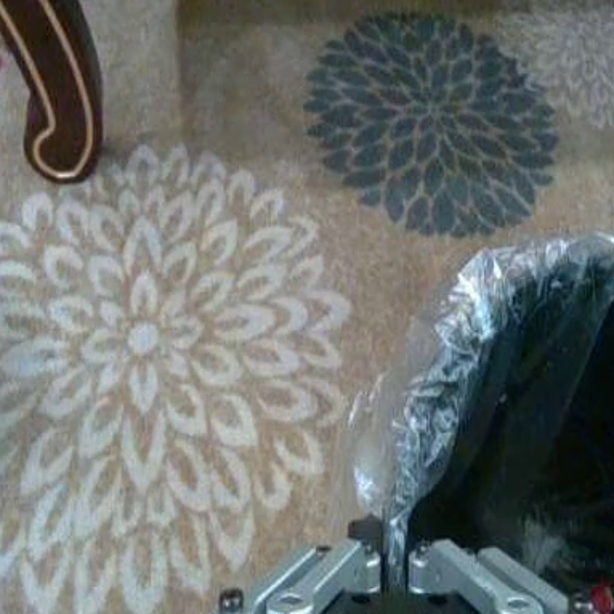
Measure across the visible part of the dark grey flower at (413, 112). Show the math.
Actual size: about 34.1 cm
Edge pixels: (321, 57), (535, 185)
Size in pixels = sqrt((535 - 321)^2 + (185 - 57)^2) = 249 px
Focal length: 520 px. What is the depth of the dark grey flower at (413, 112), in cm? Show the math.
Depth = focal length * actual size / size in pixels = 520 * 34.1 / 249 = 71.2 cm
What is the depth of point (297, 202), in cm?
65.1
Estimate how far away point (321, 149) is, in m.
0.693
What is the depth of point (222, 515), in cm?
48.7
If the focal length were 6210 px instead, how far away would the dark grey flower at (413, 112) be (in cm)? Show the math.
Depth = focal length * actual size / size in pixels = 6210 * 34.1 / 249 = 850.4 cm
